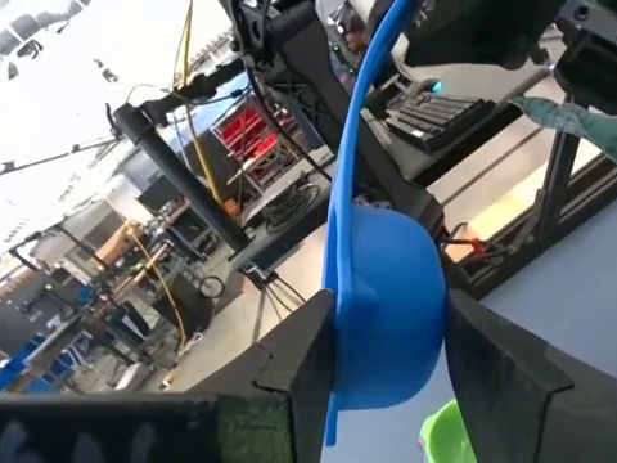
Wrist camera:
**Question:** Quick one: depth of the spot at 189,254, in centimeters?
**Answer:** About 524.7 cm from the camera.

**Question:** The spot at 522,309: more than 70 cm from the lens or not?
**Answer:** no

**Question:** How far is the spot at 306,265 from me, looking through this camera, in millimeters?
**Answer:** Roughly 3773 mm.

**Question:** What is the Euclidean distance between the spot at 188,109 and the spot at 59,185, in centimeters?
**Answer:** I'd say 416.0 cm.

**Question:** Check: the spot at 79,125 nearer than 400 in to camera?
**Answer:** yes

